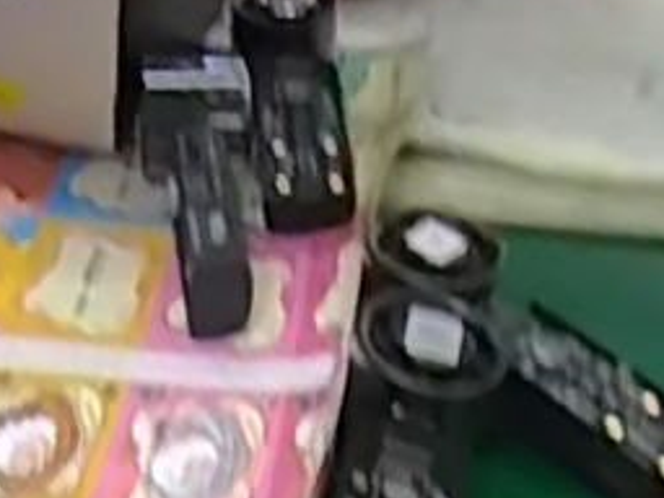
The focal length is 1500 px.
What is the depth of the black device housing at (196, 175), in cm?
71.3
